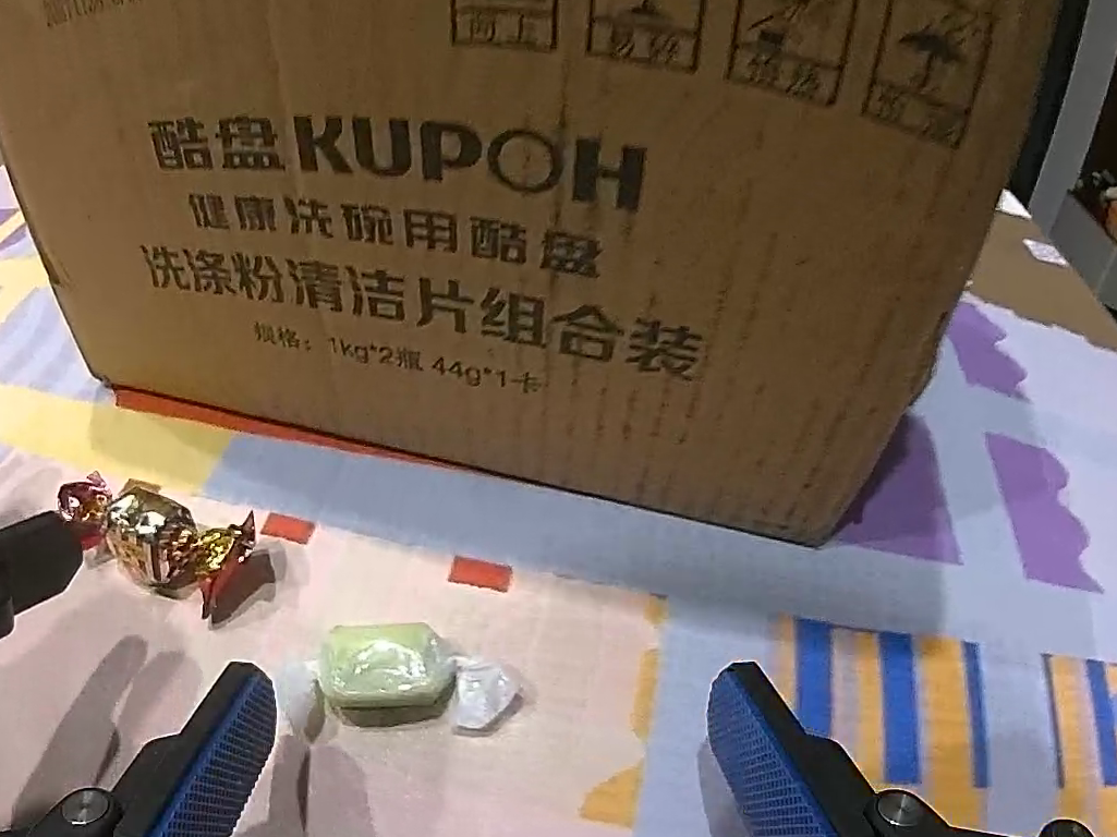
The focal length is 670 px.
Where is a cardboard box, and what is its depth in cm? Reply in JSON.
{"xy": [563, 143], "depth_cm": 9.8}
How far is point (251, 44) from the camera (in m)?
0.096
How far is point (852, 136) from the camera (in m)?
0.081
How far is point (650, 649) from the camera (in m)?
0.142
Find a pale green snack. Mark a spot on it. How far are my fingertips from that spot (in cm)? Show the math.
Where the fingertips would meet: pixel (498, 668), depth ≈ 12.9 cm
Pale green snack: pixel (369, 665), depth ≈ 13.2 cm
Ahead = object depth - fingertip depth = 13.2 - 12.9 = 0.3 cm
Right of the fingertips ≈ -2.6 cm
Down from the fingertips ≈ 0.0 cm
Total distance = sqrt(ahead^2 + right^2 + down^2) = sqrt(0.3^2 + (-2.6)^2 + 0.0^2) = 2.6 cm
